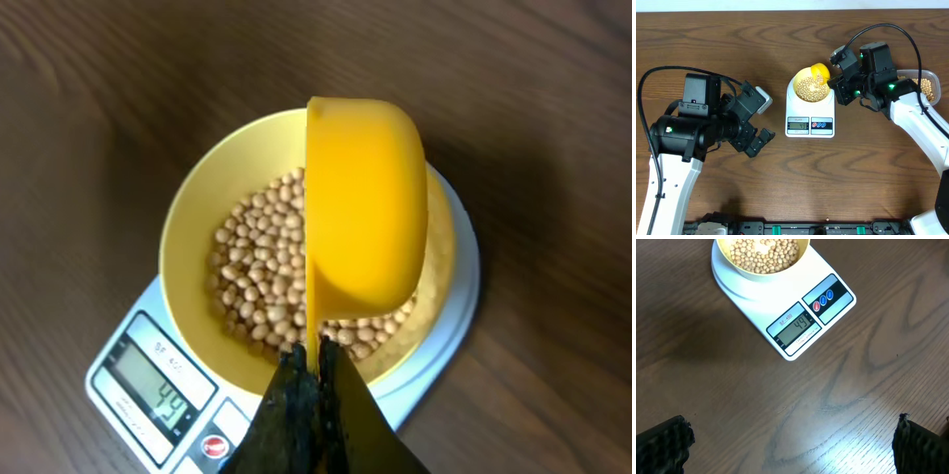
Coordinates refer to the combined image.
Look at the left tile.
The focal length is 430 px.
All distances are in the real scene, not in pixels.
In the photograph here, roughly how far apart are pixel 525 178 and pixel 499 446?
0.461ft

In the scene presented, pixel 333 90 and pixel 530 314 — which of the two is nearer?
pixel 530 314

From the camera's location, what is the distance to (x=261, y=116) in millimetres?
291

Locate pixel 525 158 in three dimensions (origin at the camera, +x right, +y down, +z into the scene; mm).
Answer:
(118, -44, 244)

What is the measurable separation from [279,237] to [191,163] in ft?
0.394

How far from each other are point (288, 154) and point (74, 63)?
257 mm

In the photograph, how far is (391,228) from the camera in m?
0.102

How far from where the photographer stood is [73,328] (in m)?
0.278

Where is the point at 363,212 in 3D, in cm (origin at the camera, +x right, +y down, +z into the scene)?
(1.1, -0.6, 10.1)

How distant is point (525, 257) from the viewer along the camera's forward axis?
0.754 ft

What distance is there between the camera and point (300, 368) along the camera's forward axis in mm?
85

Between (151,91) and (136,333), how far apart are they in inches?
7.26

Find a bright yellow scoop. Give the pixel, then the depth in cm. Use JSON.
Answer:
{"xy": [364, 216], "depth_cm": 10.1}

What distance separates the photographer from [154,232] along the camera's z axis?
0.284 metres

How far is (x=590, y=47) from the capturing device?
25.4cm

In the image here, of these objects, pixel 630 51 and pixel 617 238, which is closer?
pixel 617 238

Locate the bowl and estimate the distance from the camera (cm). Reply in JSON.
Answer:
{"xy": [195, 237], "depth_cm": 19.5}

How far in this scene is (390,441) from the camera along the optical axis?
6.2 centimetres

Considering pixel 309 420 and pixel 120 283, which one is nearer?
pixel 309 420
